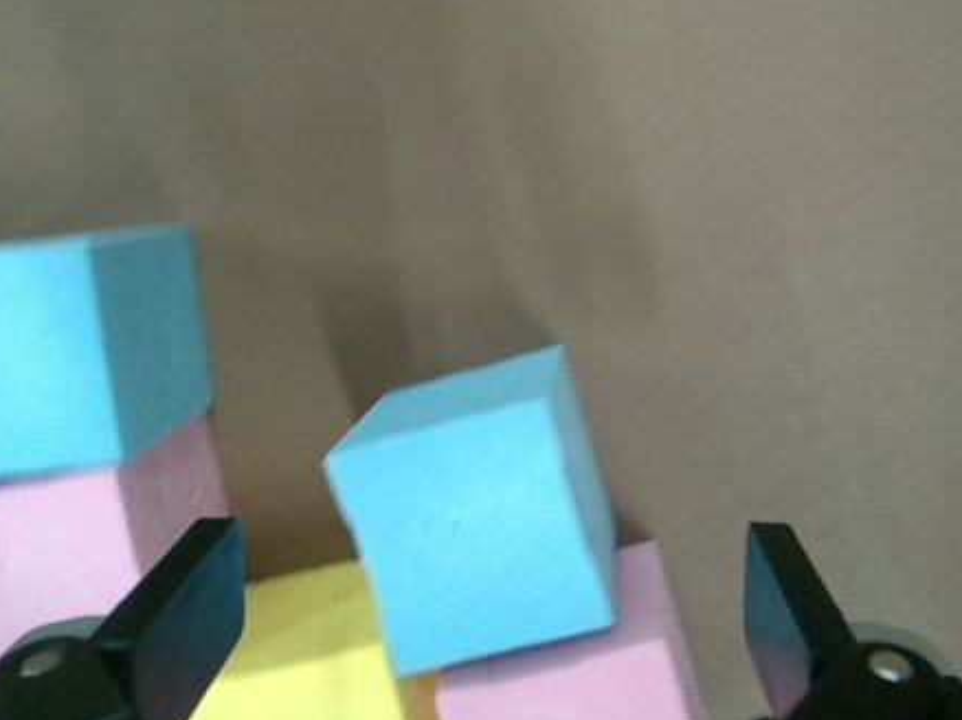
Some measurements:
### To move the block at (36, 358) away from the middle of the image, do I slide it right or left?
Left.

### Could the gripper sweep through the whole left half of the photo and hit the block at (36, 358)?
Yes.

### On a round trip from its current spot to the pink foam cube at (9, 558) and back, does the gripper's return leg head left in the camera view?
No.

### A stop to keep the pink foam cube at (9, 558) from being shoved away by the gripper should go on which side of the pink foam cube at (9, 558), right or left, in the camera's view?
Left.

